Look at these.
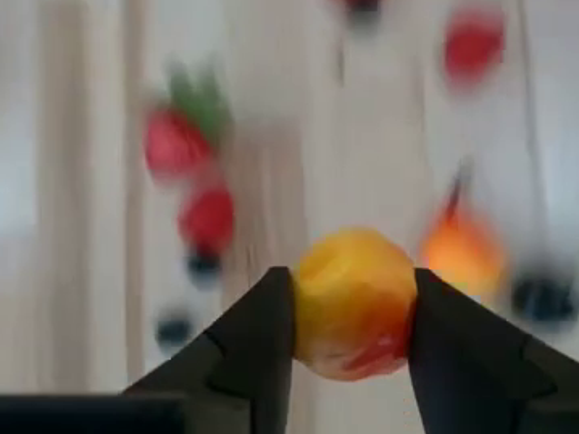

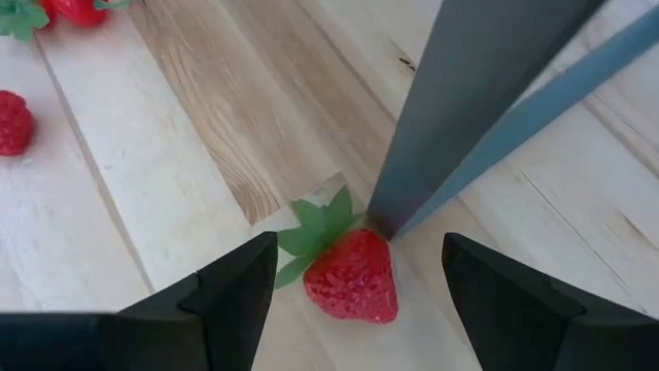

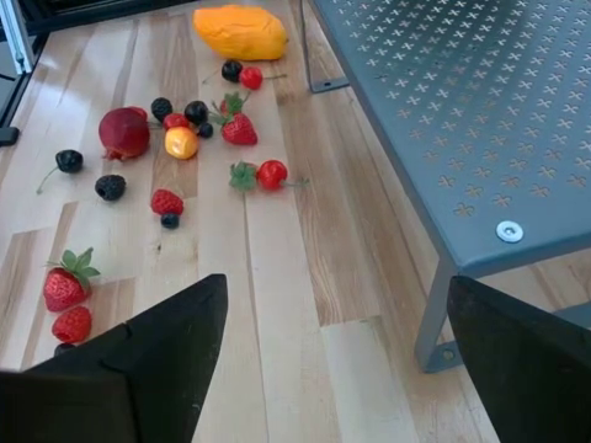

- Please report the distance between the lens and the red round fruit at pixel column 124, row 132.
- 0.387 m.
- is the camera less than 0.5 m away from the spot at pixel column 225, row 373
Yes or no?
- Yes.
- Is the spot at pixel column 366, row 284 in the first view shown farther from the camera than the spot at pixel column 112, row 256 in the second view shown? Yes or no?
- No.
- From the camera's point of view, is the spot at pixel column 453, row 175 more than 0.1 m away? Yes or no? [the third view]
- Yes.
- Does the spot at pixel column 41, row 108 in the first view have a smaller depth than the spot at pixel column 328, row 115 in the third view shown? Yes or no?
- Yes.
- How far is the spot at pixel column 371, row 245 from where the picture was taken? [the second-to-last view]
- 0.116 m.
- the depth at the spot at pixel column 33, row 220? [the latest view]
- 0.376 m.
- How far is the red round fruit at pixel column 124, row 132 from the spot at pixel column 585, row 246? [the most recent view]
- 0.374 m.
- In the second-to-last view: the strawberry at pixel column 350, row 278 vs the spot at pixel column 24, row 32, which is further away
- The spot at pixel column 24, row 32.
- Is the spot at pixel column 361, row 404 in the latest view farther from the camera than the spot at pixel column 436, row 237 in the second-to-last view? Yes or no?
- Yes.
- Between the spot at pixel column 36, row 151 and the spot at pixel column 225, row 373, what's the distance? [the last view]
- 0.341 m.
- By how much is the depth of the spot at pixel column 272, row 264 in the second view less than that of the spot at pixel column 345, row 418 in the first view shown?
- 0.118 m.
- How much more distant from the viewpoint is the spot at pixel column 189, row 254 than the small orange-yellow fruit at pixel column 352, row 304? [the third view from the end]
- 0.126 m.
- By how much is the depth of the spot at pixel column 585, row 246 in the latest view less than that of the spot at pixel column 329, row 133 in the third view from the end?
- 0.070 m.
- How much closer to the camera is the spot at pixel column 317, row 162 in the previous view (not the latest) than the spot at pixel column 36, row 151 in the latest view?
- 0.299 m.
